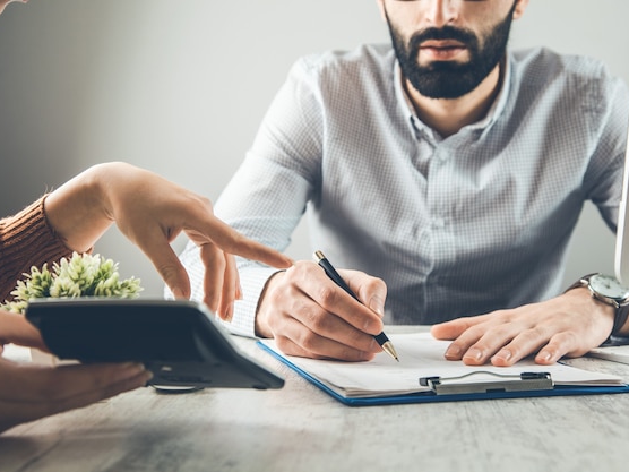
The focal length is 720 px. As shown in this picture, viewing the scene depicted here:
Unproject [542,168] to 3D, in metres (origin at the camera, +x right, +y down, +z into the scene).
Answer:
(0.53, -0.16, 1.66)

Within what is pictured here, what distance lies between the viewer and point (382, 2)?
1739mm

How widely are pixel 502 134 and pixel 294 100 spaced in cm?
50

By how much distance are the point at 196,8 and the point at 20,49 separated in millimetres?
524

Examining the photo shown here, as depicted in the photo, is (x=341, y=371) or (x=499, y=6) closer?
(x=341, y=371)

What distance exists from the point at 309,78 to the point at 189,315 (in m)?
1.34

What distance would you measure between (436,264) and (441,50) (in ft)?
1.62

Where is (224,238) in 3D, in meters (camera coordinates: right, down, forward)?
(-0.10, 0.00, 0.77)

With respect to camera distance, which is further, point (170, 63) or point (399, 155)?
point (170, 63)

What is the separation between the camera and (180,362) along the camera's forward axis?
55 cm

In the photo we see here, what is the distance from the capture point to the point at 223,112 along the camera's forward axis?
2.15 metres

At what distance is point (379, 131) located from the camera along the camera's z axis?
1.70m

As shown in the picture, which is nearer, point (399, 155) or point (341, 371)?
point (341, 371)

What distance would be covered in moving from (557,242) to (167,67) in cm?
121

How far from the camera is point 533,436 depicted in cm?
59

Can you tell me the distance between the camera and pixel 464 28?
1.64 m

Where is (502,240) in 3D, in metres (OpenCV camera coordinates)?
(0.43, 0.01, 1.64)

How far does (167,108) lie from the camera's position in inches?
84.5

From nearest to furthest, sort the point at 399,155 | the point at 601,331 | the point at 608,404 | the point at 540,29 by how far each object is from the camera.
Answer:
the point at 608,404, the point at 601,331, the point at 399,155, the point at 540,29

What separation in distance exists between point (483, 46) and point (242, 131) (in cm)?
78

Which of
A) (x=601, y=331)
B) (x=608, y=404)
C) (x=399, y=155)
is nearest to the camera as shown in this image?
(x=608, y=404)

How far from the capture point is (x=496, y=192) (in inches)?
64.4

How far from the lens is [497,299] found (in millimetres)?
1682
